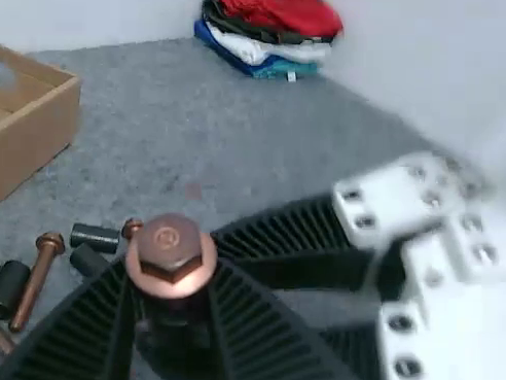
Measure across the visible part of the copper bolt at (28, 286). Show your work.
Real span ~ 7.0 cm
Endpoints: (9, 324), (56, 233)
Apparent span = sqrt((56 - 9)**2 + (324 - 233)**2) = 102 px
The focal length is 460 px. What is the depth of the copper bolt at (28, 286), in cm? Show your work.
Distance = focal length * real span / apparent span = 460 * 7.0 / 102 = 31.6 cm
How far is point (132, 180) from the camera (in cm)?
42.1
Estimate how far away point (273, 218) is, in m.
0.15
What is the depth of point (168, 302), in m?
0.11
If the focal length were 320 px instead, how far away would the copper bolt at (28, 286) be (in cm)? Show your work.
Distance = focal length * real span / apparent span = 320 * 7.0 / 102 = 22.0 cm
